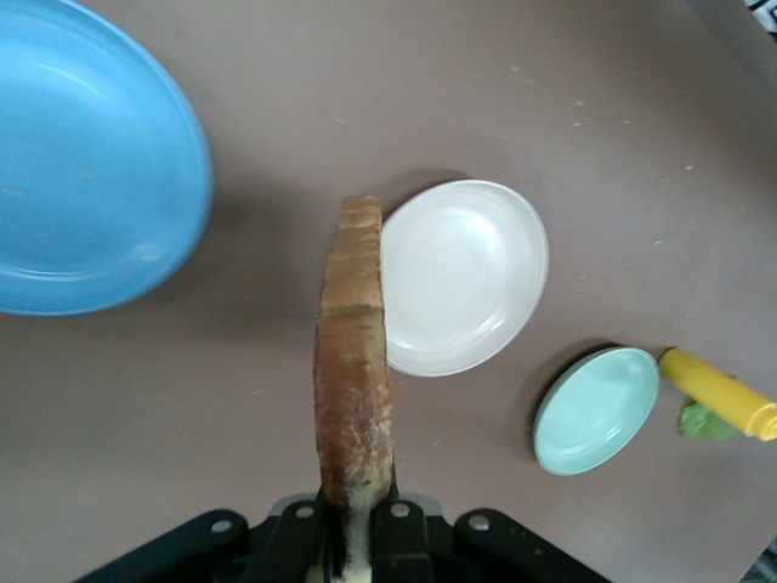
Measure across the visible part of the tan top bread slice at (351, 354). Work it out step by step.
Physical span ≈ 1.7 cm
Opposite edges: (315, 356), (385, 353)
Span in the image = √((385 − 315)² + (356 − 353)²) = 70 px
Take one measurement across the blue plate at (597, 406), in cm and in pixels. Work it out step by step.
Physical span ≈ 20.1 cm
Opposite edges: (540, 463), (648, 354)
Span in the image = √((648 − 540)² + (463 − 354)²) = 153 px
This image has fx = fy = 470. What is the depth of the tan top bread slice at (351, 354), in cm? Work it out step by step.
Distance from the camera = focal length × physical span / span in the image = 470 × 1.7 / 70 = 11.4 cm
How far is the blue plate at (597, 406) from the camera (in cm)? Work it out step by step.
Distance from the camera = focal length × physical span / span in the image = 470 × 20.1 / 153 = 61.7 cm
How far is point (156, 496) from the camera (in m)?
0.441
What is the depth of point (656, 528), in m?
0.892
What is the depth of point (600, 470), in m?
0.727
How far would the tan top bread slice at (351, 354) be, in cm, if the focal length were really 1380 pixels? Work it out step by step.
Distance from the camera = focal length × physical span / span in the image = 1380 × 1.7 / 70 = 33.5 cm
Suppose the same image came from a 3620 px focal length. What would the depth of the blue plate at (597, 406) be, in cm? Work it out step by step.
Distance from the camera = focal length × physical span / span in the image = 3620 × 20.1 / 153 = 475.6 cm
